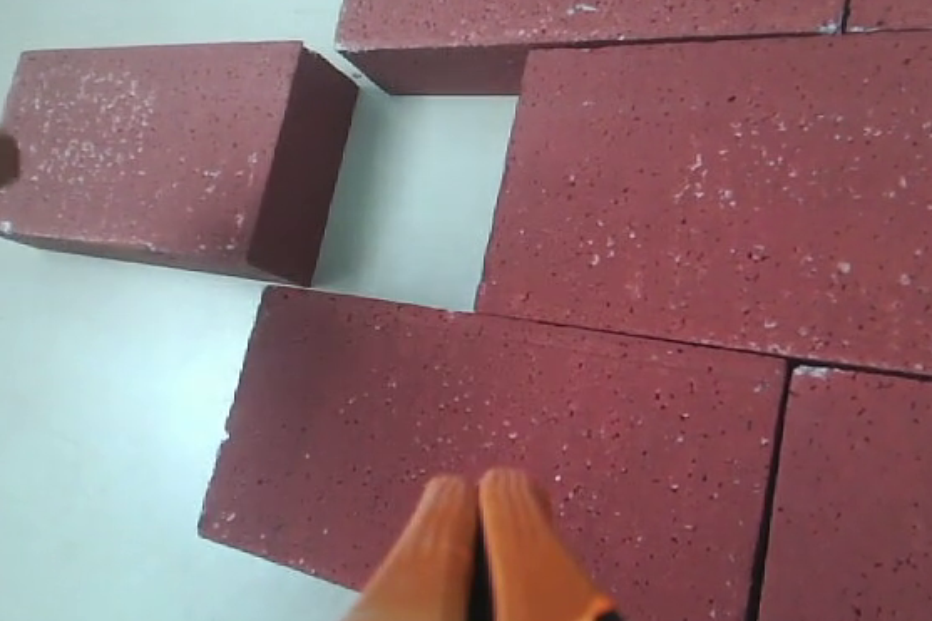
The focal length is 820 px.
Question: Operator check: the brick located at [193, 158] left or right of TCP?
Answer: Relative to my fingers, the brick located at [193, 158] is on my left.

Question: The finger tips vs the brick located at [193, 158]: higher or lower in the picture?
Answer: The finger tips are lower in the picture.

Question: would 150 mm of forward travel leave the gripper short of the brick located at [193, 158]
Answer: yep

